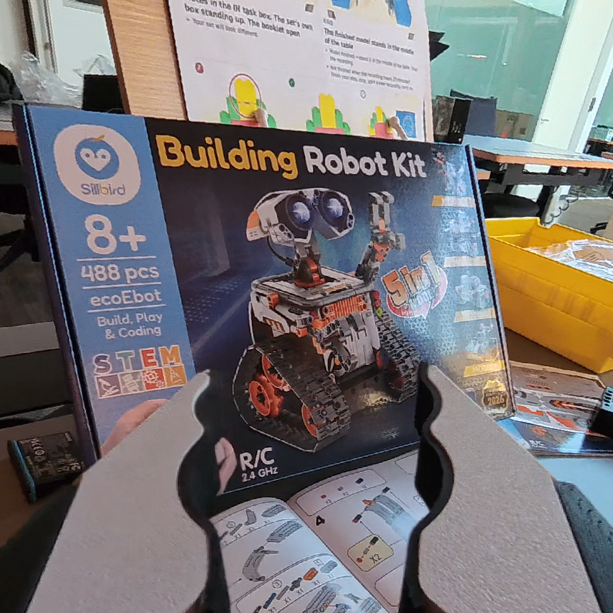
<question>Am I right that the spot at (485,599) is closer to the camera than the spot at (142,105), or not? True or false?</question>
<answer>true</answer>
<question>Where along the depth axis is the spot at (114,412), counting from the camera, in cm? No need to be exact. Tell me briefly.</question>
<answer>Maybe 27 centimetres.</answer>
<question>Does the spot at (342,602) or the spot at (376,7) sit farther from the camera? Tell me briefly.</question>
<answer>It would be the spot at (376,7).</answer>
<question>Is the spot at (240,338) at less than 13 centimetres from the camera? True or false?</question>
<answer>false</answer>
<question>How far back from the lens is the spot at (437,200), in cm? No need to be exact. Tell me briefly.</question>
<answer>About 41 centimetres.</answer>
